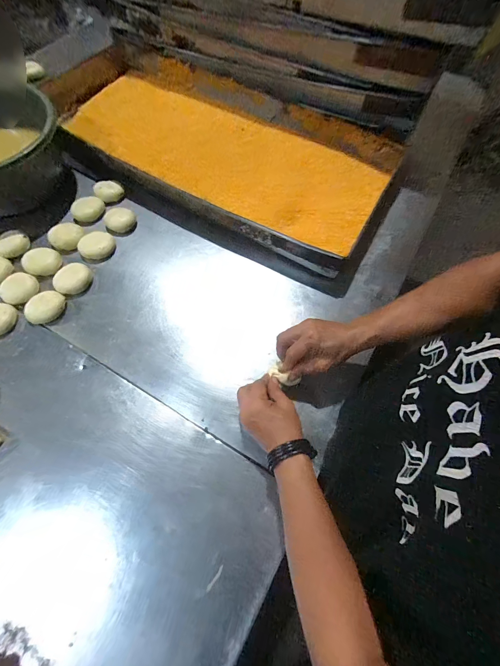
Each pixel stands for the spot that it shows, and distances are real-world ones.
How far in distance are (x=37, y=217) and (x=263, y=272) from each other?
0.49 metres

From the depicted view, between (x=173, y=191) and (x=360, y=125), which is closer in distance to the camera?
(x=173, y=191)

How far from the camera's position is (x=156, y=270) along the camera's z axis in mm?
551

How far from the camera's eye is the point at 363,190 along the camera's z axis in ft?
2.06

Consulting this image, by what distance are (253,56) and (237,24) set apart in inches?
2.48

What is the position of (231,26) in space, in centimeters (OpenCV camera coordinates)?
(-4.0, -67.5, 62.4)

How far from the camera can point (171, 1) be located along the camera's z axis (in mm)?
632

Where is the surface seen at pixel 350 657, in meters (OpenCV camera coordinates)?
(0.079, 0.255, 0.222)

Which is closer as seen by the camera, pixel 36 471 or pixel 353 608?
pixel 353 608

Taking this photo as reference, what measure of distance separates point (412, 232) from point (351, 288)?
22.4cm

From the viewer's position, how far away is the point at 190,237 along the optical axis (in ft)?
1.90

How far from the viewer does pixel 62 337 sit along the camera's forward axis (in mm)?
493

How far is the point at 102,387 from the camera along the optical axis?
1.511 feet

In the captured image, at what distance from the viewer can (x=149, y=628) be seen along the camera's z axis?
0.35 metres

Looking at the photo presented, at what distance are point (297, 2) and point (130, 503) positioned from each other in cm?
92.3

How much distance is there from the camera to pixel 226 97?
722 millimetres

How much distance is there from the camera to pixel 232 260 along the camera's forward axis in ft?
1.86

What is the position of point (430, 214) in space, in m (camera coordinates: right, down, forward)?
(0.407, -0.266, 0.637)

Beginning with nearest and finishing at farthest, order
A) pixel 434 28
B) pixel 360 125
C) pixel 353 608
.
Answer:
pixel 353 608
pixel 434 28
pixel 360 125

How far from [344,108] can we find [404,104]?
0.400 ft

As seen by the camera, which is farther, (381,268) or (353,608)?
(381,268)

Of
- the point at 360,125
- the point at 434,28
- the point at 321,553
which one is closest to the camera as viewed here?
the point at 321,553

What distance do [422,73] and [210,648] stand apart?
1015mm
